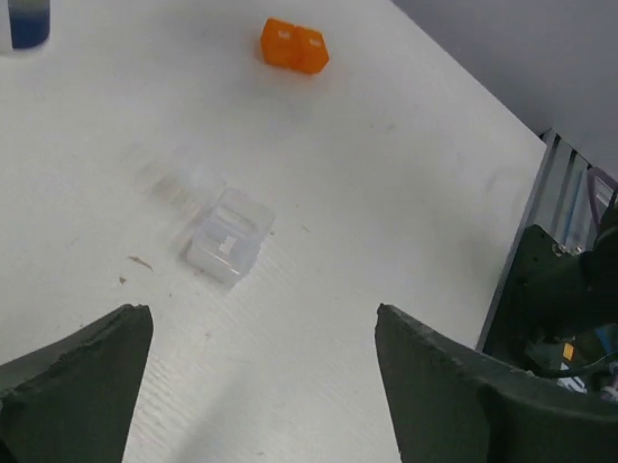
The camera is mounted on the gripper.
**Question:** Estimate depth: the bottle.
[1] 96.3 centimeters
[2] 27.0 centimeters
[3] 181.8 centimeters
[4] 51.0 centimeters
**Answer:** 2

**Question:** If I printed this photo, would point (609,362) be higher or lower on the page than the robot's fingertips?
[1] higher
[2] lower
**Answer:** 2

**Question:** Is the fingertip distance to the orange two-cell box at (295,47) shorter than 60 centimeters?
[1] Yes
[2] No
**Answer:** 1

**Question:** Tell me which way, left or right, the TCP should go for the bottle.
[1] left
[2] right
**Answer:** 1

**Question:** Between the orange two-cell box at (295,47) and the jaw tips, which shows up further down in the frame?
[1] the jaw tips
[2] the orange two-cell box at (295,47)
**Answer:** 1

